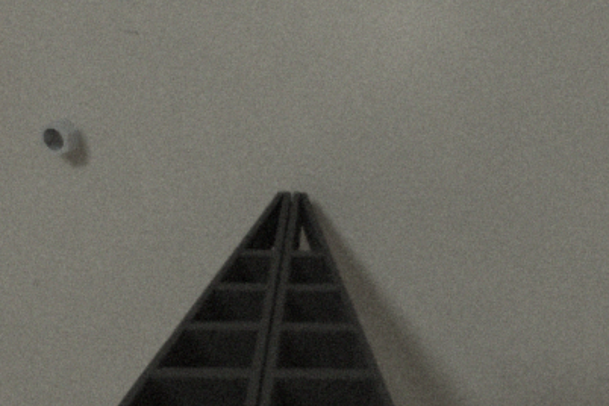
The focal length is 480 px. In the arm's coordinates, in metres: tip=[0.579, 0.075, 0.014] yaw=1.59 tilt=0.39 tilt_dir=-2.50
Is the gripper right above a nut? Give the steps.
Nut: pixel (55, 141)
Where the gripper would land: (297, 204)
Error right in the image: about -0.077 m
Error up in the image: about 0.012 m
Image right, in the arm's axes = (cos(yaw), sin(yaw)) = (cos(1.59), sin(1.59)) = (-0.019, 1.000)
Image up, in the arm's axes = (-sin(yaw), cos(yaw)) = (-1.000, -0.019)
Move = error right * image right + error up * image up = -0.077 * (-0.019, 1.000) + 0.012 * (-1.000, -0.019) = (-0.011, -0.077) m
New position = tip + move = (0.579, 0.075) + (-0.011, -0.077) = (0.568, -0.002) m
Length of the move = sqrt((-0.011)^2 + (-0.077)^2) = 0.078 m
Lined up (within 0.02 m)? 0.078 >= 0.02, so no
